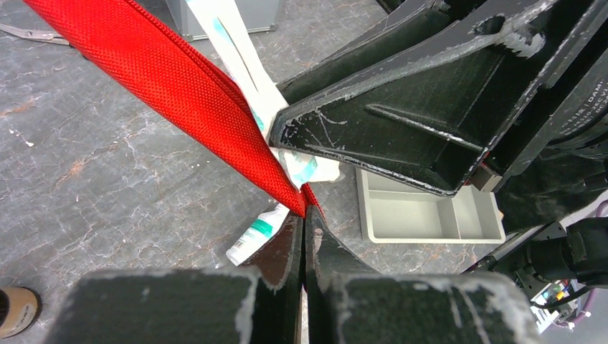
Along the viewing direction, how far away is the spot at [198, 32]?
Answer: approx. 455 mm
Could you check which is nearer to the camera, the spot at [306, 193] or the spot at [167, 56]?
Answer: the spot at [167, 56]
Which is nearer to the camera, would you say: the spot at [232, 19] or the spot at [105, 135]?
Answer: the spot at [232, 19]
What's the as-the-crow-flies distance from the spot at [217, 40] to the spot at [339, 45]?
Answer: approx. 513 mm
